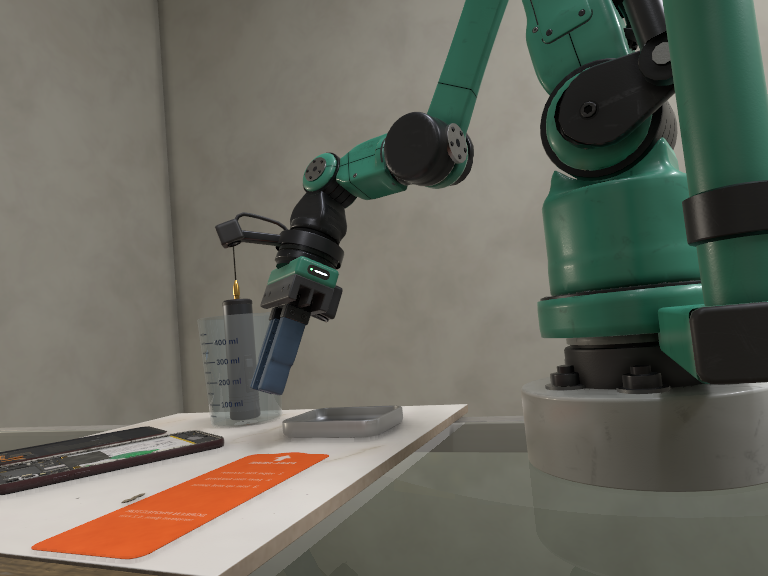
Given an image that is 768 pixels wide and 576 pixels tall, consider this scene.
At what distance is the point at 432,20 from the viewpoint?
1560mm

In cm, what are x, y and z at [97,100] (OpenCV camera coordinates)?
(-89.8, -58.8, 168.3)

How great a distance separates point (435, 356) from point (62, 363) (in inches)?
40.63

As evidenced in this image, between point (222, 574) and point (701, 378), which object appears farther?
point (222, 574)

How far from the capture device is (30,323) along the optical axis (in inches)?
55.44

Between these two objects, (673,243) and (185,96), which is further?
(185,96)

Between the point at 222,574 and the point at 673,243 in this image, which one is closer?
the point at 222,574

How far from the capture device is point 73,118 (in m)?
1.60

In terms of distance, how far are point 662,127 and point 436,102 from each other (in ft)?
0.58

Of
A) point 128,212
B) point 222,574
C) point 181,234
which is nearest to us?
point 222,574

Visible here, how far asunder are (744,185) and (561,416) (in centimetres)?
16.2

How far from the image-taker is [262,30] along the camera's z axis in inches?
70.52

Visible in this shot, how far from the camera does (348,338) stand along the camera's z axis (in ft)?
5.35

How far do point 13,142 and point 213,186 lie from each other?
582 mm

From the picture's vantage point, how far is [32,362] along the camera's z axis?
4.598 feet

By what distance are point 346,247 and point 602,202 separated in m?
1.37

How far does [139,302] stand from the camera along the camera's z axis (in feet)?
5.72

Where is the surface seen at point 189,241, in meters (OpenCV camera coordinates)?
(-0.682, -0.163, 1.881)

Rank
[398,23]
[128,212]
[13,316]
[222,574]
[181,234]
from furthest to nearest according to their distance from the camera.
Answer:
1. [181,234]
2. [128,212]
3. [398,23]
4. [13,316]
5. [222,574]

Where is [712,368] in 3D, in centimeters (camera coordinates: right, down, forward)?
(10.1, 2.5, 16.4)

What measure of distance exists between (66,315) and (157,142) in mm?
716

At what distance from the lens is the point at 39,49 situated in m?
1.52

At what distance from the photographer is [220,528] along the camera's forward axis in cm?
24.4
